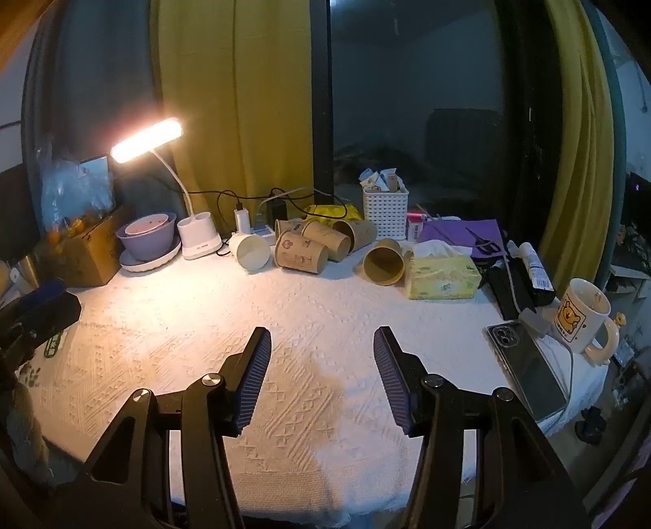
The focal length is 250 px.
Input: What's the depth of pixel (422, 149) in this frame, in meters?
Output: 0.712m
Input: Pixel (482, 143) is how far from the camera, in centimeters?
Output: 75.4cm
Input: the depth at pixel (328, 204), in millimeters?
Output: 641mm
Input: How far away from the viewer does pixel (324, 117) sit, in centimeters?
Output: 54.6cm
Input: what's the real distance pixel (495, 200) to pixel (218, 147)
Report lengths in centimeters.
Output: 109.9cm
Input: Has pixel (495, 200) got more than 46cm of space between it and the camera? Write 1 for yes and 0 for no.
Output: 1
